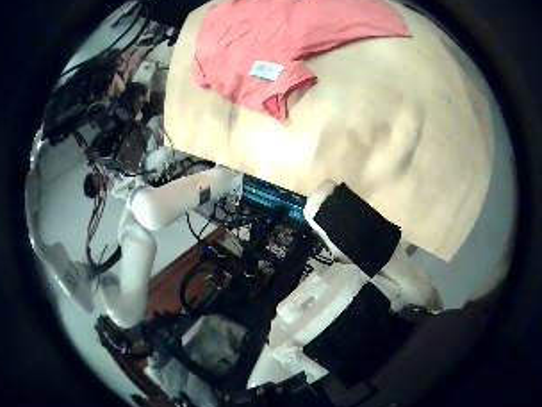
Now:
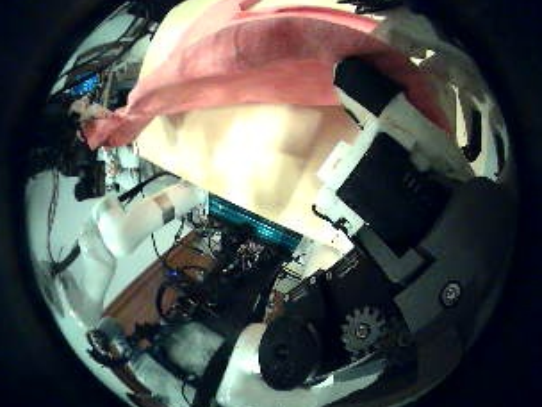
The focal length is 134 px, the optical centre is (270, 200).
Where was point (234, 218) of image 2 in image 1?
[267, 202]
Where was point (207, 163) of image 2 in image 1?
[244, 145]
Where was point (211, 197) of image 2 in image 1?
[244, 181]
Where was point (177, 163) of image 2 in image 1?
[212, 149]
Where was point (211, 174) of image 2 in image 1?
[247, 155]
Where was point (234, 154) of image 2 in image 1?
[271, 134]
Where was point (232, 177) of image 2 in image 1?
[269, 156]
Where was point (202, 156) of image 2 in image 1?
[239, 139]
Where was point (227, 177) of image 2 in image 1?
[264, 157]
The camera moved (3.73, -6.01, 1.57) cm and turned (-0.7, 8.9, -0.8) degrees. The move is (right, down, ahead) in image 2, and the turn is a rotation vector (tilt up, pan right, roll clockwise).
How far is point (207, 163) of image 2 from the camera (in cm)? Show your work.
In image 1: (244, 145)
Lens distortion: small
Corrected for the turn = (244, 145) rotated by (0.7, -8.9, 0.8) degrees = (222, 140)
Parallax in y = 140 − 163 = -23 px
Pixels from centre = 140 − 200 = -60 px
Depth = (focal length × move down − pixels from centre × move ahead) / parallax = (134 × (-6.01) − (-60) × 1.57) / (-23) = (-805.34 − (-94.2)) / (-23) = -711.14 / (-23) = 30.9 cm
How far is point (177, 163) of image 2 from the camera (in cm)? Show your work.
In image 1: (212, 149)
Lens distortion: too large to triangulate
Estimated depth ≈ 35.7 cm
